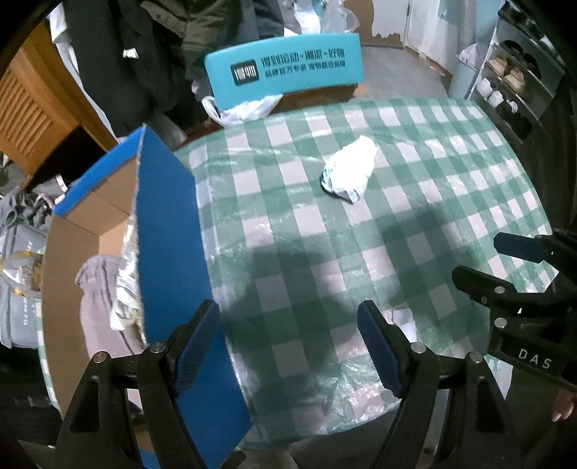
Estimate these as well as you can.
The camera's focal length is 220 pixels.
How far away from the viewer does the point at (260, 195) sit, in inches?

10.2 in

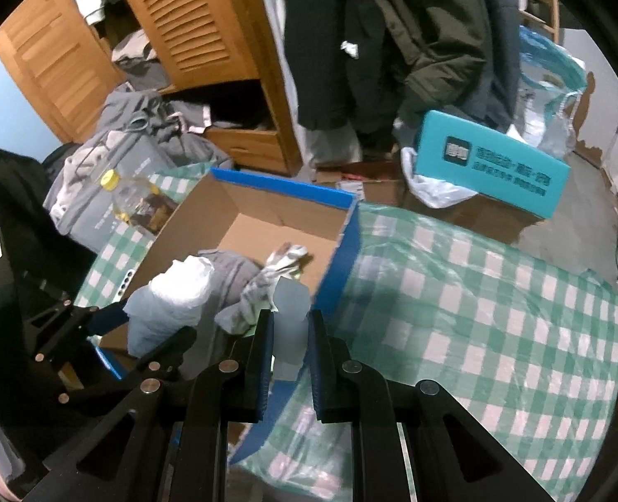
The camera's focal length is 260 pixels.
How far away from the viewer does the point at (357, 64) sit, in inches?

16.3 in

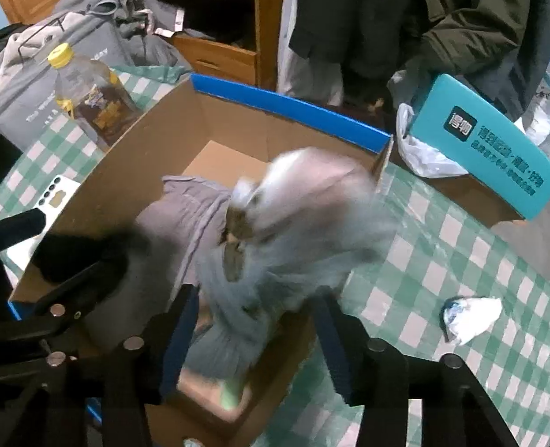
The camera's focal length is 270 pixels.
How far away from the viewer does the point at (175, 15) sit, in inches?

26.7 in

